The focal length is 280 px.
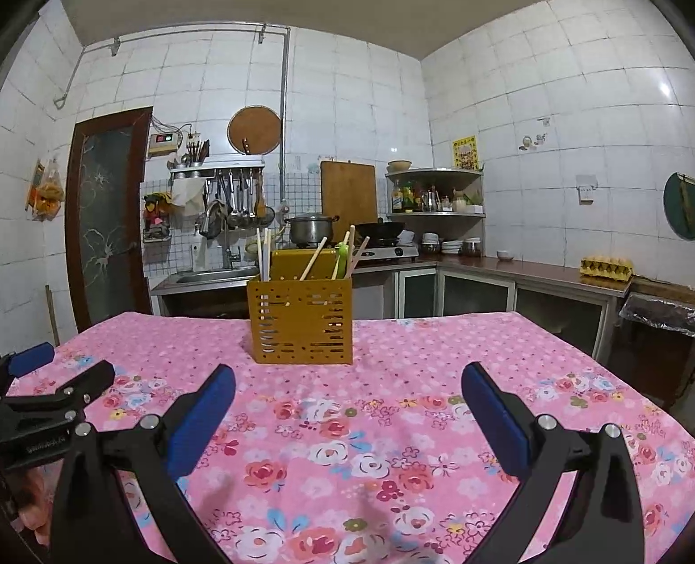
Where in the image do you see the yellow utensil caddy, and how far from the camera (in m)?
[300, 321], 0.390 m

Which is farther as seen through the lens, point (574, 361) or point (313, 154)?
point (313, 154)

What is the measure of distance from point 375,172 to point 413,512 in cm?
210.1

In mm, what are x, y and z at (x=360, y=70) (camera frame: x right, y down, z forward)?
(107, -1763, 1792)

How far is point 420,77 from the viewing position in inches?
81.00

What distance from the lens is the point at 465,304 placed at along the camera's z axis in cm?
145.2

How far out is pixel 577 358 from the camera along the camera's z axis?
328 millimetres

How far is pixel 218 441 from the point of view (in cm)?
22.1

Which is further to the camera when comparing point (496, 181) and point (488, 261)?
point (496, 181)

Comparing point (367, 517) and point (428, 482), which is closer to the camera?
point (367, 517)

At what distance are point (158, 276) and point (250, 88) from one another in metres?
1.40

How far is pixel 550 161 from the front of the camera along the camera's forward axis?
1262 millimetres

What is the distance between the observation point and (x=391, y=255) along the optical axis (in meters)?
1.52

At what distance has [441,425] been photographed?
24.7 cm

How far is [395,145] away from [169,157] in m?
1.70

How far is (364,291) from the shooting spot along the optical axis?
146.4cm

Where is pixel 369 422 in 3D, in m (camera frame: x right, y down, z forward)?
(0.024, 0.149, 0.265)

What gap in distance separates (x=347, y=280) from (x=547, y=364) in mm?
344
